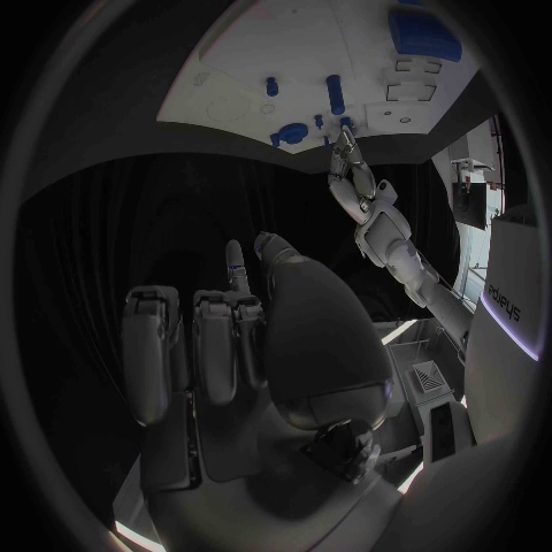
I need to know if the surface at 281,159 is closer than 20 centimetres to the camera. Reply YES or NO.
NO

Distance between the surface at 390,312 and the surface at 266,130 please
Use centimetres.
roughly 143.4 centimetres

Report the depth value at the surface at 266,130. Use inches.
I'd estimate 10.1 inches.

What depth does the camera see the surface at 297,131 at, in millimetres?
The depth is 251 millimetres.

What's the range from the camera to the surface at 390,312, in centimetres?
About 110.4 centimetres.

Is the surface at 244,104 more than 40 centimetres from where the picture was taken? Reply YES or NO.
NO

